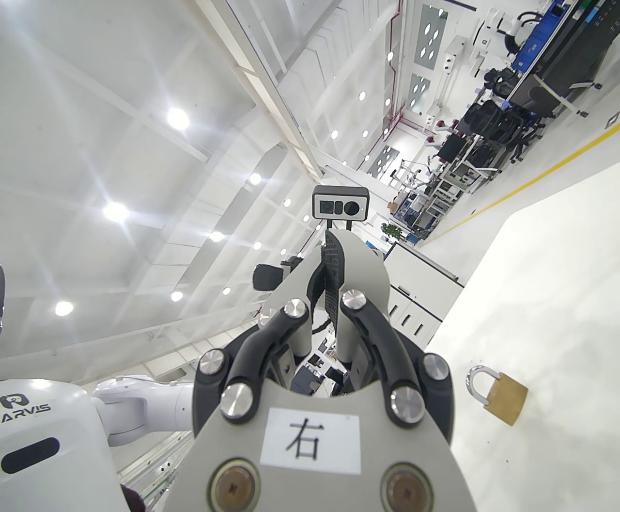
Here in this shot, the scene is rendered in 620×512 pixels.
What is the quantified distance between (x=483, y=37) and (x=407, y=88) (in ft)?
11.471

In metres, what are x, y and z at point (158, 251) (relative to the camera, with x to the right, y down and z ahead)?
(-2.341, 0.130, 3.379)

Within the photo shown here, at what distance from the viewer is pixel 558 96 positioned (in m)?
2.115

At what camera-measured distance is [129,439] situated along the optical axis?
0.412 meters

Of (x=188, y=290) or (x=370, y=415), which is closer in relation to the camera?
(x=370, y=415)

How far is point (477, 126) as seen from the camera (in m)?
3.713

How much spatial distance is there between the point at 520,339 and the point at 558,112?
15.113 ft

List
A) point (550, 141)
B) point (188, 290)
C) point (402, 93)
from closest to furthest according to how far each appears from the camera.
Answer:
point (550, 141), point (188, 290), point (402, 93)

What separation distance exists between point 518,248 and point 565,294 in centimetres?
19.9

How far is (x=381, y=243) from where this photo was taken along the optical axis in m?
6.056

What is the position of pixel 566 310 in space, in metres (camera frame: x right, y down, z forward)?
(0.292, 0.078, 0.246)

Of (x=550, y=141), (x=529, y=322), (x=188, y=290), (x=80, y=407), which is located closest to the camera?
(x=529, y=322)

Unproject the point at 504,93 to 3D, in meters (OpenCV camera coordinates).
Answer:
(2.855, -2.240, 3.260)

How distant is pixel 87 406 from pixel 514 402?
63.3 centimetres

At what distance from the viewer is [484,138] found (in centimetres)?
380.6

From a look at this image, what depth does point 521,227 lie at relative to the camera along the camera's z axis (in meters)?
0.464

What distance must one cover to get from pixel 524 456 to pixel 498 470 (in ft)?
0.111

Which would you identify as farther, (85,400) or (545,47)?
(545,47)

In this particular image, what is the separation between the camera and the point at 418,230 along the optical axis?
19.425 feet

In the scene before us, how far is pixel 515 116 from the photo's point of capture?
3374 millimetres

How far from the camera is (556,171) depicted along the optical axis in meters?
2.083

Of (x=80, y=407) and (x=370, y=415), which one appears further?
(x=80, y=407)

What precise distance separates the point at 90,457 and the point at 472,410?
0.571 metres
